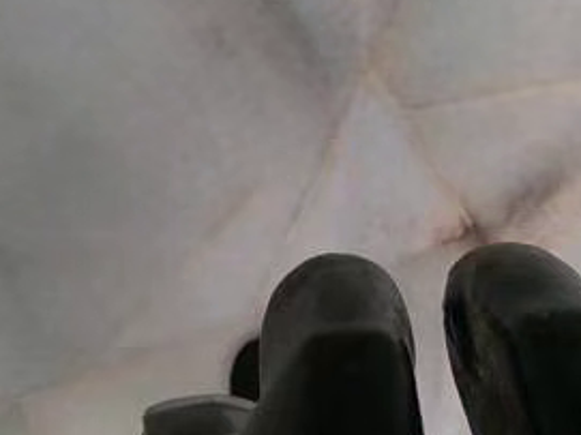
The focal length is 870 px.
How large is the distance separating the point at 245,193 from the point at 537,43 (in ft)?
0.773

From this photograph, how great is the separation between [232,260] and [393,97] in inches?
6.53

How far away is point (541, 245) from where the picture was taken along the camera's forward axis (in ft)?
2.029

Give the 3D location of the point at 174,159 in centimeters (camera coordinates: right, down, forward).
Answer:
(-8.4, -4.2, 63.7)

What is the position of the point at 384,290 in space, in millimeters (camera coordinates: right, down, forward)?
(10, 8, 89)

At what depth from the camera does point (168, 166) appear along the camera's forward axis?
0.638m

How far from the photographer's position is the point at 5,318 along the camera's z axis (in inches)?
25.54

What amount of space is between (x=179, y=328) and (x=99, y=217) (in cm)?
10.1

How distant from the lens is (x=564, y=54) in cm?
61.5

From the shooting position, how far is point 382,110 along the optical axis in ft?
2.050

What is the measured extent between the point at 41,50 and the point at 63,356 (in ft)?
0.743

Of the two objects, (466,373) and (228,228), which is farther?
(228,228)

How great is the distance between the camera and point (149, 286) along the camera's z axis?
639 mm

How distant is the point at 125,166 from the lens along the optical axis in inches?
25.21

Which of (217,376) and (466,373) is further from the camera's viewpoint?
(217,376)

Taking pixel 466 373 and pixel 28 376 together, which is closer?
pixel 466 373

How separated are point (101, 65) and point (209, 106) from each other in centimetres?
8.5

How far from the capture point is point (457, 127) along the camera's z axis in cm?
62.1

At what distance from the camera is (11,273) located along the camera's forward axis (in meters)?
0.648

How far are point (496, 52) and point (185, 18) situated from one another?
0.742 feet

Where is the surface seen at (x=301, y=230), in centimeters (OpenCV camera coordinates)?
(0.8, 1.0, 63.1)
